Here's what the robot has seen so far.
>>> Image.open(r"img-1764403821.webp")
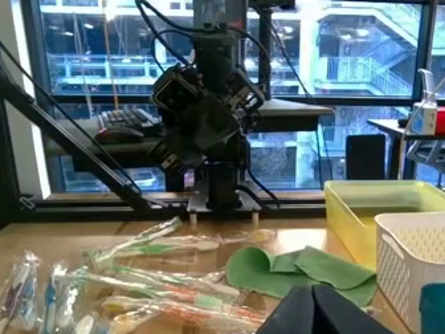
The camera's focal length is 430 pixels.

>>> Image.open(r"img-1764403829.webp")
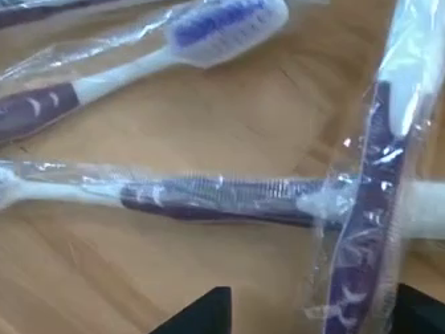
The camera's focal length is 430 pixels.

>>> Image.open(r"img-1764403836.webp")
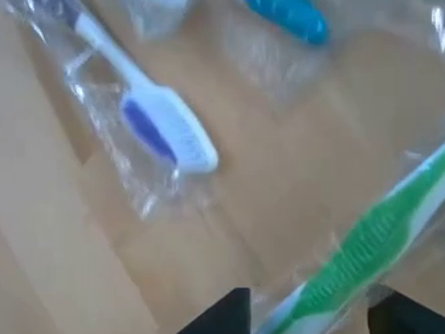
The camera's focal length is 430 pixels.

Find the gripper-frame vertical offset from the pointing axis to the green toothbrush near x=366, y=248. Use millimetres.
Up: 14 mm

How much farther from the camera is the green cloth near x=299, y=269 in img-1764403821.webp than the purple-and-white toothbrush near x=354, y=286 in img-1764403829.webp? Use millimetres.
441 mm

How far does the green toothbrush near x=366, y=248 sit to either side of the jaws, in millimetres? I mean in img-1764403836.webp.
Right: 11 mm

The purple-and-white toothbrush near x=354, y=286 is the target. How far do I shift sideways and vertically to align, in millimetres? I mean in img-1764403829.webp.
Right: 7 mm, then up: 8 mm

